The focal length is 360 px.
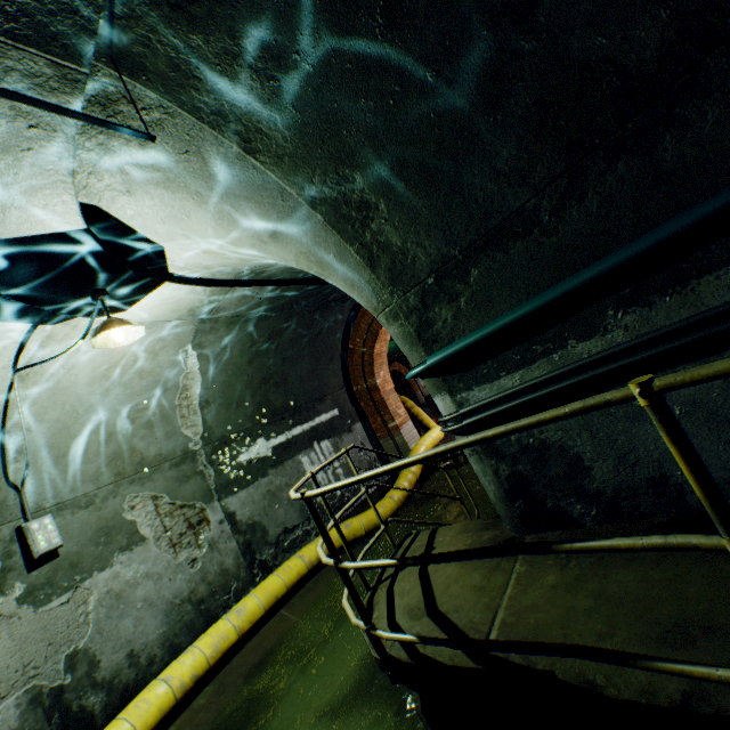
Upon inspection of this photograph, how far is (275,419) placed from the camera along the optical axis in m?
7.52

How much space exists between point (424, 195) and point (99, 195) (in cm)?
238

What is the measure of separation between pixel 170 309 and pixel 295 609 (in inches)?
190

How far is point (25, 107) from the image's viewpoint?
1897 mm

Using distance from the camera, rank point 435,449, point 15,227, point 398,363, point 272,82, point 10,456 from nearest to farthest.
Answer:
point 435,449 → point 272,82 → point 15,227 → point 10,456 → point 398,363

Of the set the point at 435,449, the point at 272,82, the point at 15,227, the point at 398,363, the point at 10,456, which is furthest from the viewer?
the point at 398,363

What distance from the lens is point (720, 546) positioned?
1.07 m

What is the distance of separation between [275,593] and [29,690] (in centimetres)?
284

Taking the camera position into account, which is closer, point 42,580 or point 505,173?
point 505,173

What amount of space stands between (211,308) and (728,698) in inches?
215

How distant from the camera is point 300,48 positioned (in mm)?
2076

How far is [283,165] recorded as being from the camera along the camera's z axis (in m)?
2.63

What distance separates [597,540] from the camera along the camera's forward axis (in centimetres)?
134

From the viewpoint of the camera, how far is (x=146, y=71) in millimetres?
2057

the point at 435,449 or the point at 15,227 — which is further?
the point at 15,227

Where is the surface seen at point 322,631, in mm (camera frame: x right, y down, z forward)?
(-584, 3634, 4980)

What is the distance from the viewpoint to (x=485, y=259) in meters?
2.66

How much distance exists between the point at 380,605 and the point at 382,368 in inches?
274

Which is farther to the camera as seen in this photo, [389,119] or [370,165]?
[370,165]

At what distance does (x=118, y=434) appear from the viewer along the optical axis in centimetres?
511

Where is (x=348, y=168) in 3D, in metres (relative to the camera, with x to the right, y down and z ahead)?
(-0.12, -1.40, 2.60)

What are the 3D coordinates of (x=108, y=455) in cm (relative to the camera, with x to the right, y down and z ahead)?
(-351, 124, 500)

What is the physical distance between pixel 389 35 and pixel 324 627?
20.5 feet
